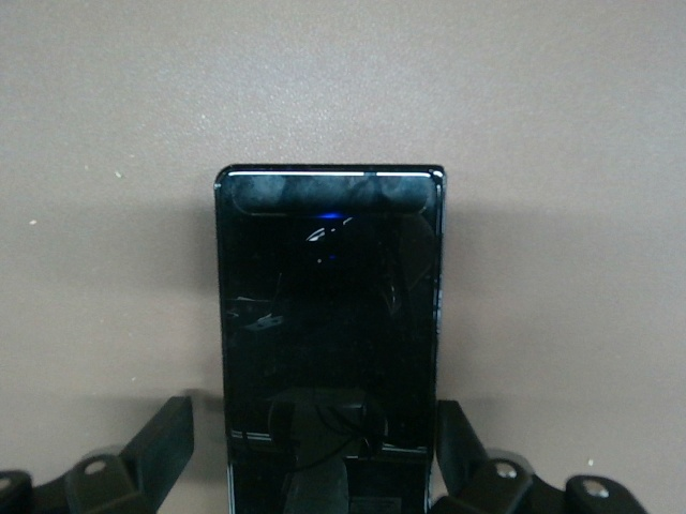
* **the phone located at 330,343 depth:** 13 centimetres.
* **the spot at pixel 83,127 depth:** 13 centimetres.
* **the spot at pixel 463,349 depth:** 15 centimetres.
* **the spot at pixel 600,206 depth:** 14 centimetres.
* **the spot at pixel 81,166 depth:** 13 centimetres.
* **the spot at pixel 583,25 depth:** 13 centimetres.
